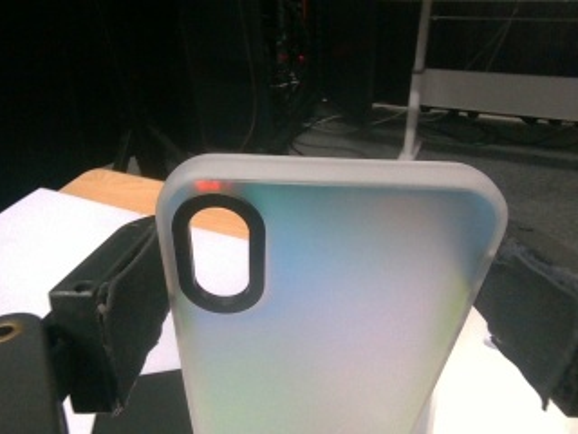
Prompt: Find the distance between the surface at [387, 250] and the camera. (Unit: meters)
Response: approx. 0.076 m

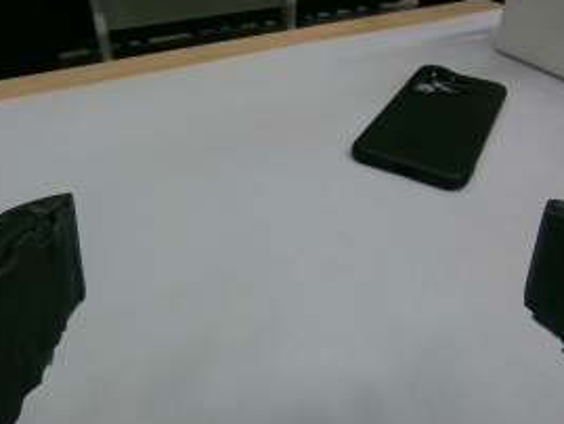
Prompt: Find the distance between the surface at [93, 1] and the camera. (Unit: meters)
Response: approx. 1.473 m

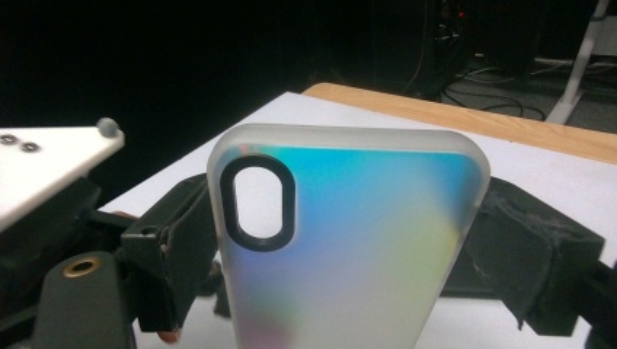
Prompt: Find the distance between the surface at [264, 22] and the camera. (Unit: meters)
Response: approx. 1.307 m

